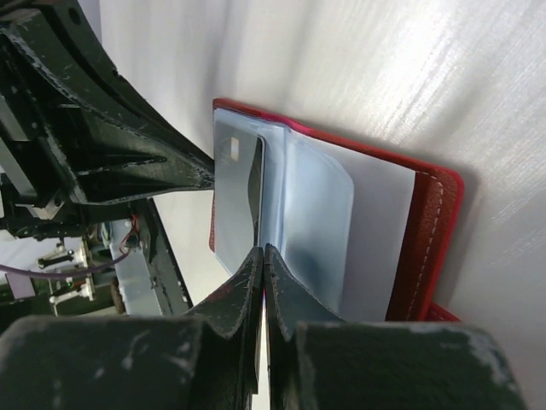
### How far does the card holder at <438, 188> sit from the gripper fingertips, in centimetres? A rough figure will do. Spell it out.
Eight centimetres

